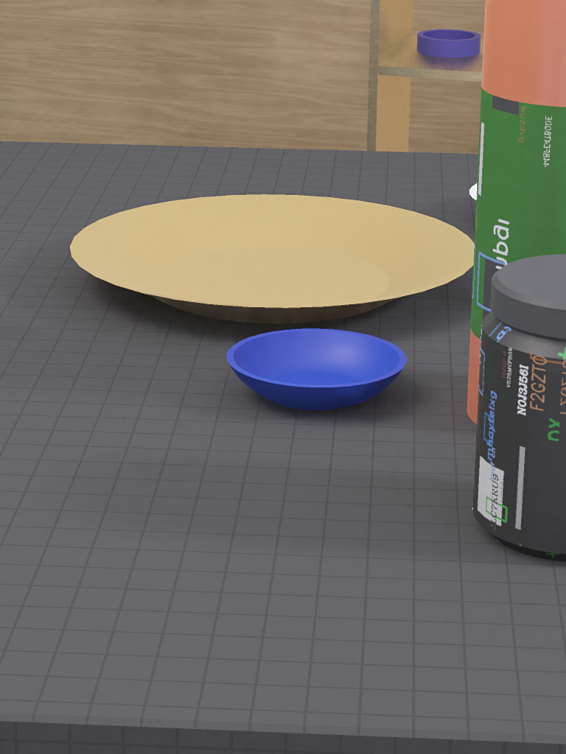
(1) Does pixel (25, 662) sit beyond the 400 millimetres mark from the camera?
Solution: yes
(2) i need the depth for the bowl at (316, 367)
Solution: ~1004 millimetres
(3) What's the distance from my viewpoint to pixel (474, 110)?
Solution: ~3708 millimetres
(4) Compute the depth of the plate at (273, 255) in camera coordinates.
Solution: ~1185 millimetres
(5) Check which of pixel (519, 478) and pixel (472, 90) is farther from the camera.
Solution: pixel (472, 90)
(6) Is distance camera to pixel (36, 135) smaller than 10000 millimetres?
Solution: yes
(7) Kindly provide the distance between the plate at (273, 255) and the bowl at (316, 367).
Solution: ~192 millimetres
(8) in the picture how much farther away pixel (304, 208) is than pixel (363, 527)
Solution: ~388 millimetres
